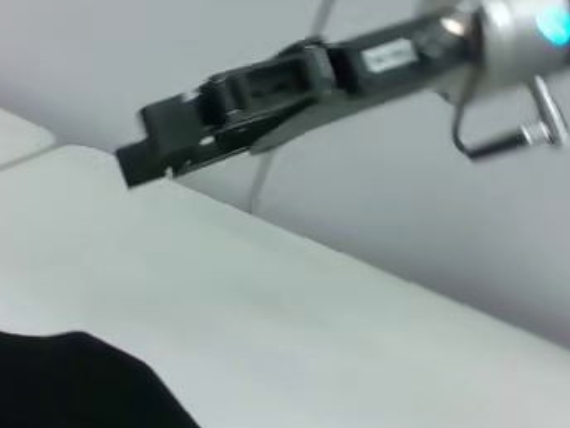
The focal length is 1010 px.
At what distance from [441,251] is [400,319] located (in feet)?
0.380

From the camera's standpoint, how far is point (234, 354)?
596 millimetres

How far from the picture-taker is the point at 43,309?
0.563m

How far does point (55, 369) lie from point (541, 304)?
47.0cm

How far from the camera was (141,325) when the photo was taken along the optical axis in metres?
0.587

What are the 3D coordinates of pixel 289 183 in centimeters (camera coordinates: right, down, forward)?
(0.3, -2.6, 85.0)

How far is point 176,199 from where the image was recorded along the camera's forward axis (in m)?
0.805

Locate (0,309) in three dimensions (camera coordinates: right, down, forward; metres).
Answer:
(-0.157, 0.053, 0.546)

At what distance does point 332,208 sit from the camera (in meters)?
0.848

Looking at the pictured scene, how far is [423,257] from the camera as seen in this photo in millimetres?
843

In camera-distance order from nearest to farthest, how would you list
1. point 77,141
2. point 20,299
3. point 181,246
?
point 20,299 < point 181,246 < point 77,141

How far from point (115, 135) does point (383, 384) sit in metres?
0.359

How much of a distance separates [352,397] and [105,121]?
38.0cm

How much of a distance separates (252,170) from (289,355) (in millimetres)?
266

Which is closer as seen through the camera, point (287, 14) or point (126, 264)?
point (126, 264)

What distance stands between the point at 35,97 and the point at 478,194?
1.260 feet

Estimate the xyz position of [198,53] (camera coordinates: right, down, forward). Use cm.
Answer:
(-7.2, -13.2, 83.3)

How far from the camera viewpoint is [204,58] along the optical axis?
834 mm

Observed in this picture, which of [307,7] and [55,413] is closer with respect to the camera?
[55,413]

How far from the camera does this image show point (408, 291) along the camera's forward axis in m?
0.802

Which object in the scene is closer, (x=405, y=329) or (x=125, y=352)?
(x=125, y=352)

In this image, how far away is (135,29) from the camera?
83.7 cm

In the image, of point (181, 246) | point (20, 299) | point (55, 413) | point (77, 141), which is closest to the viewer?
point (55, 413)
